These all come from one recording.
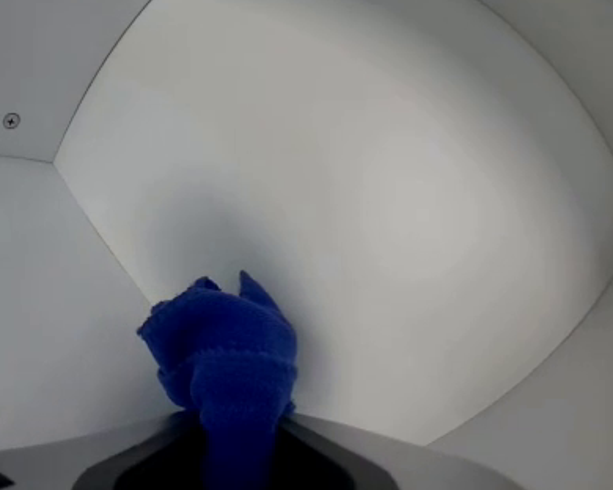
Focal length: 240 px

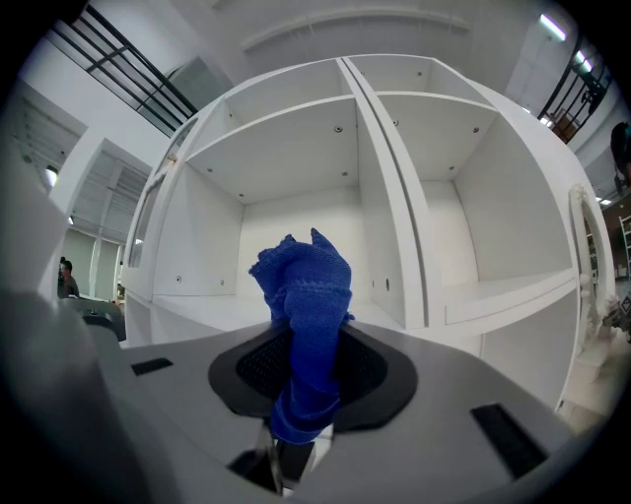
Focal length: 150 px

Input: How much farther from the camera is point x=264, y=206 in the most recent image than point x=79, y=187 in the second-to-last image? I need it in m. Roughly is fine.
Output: 0.31 m
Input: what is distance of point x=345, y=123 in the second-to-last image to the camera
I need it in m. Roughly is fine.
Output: 0.12 m
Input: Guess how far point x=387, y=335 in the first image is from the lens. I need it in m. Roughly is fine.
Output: 0.12 m
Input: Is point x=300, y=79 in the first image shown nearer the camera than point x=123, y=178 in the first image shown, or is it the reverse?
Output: point x=300, y=79 in the first image shown
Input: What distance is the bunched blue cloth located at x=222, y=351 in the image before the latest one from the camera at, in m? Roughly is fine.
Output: 0.07 m
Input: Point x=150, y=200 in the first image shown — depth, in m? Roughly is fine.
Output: 0.14 m
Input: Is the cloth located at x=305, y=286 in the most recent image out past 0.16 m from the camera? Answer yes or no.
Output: no
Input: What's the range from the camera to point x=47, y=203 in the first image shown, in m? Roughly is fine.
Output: 0.12 m
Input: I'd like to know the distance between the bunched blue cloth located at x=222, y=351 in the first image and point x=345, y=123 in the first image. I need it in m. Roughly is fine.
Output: 0.12 m
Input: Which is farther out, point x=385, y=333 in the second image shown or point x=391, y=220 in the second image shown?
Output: point x=391, y=220 in the second image shown
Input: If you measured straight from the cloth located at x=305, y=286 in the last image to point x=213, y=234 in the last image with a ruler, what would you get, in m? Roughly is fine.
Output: 0.39 m
